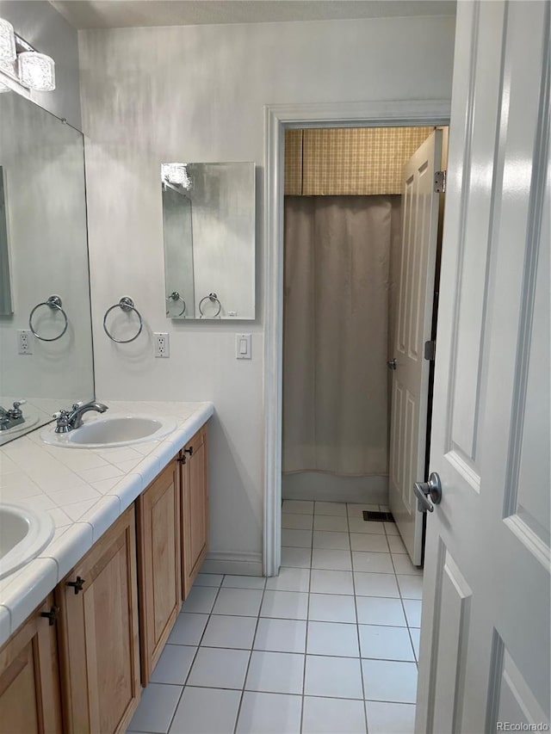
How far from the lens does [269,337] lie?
211cm

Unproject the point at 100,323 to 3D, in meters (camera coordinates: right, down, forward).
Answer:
(-0.83, -0.21, 2.18)

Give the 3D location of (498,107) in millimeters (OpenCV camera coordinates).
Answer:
(379, -441, 778)

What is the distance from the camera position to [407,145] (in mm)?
2672

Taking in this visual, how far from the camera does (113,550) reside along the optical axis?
1.20m

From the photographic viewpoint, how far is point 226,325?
2.14m

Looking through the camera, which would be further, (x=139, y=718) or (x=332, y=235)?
(x=332, y=235)

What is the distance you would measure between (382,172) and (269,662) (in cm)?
256

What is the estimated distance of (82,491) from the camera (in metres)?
1.19

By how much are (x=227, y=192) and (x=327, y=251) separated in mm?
1024

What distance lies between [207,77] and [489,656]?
2.21 metres

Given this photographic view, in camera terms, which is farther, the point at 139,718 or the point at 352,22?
the point at 352,22

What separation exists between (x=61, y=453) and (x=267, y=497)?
1050 millimetres

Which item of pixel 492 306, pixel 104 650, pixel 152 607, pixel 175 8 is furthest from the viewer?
pixel 175 8

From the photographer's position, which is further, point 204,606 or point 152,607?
point 204,606

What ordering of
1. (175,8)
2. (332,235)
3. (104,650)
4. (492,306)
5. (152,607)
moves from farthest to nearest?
(332,235) > (175,8) > (152,607) > (104,650) > (492,306)

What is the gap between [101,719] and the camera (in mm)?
1138

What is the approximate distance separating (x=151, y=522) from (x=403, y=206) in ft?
7.17

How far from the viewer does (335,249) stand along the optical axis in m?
2.89

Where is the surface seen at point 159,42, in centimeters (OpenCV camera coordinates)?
(-50, -140, 197)

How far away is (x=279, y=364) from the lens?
84.6 inches

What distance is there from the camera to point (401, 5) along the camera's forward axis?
181cm

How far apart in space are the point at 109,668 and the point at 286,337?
2119 mm
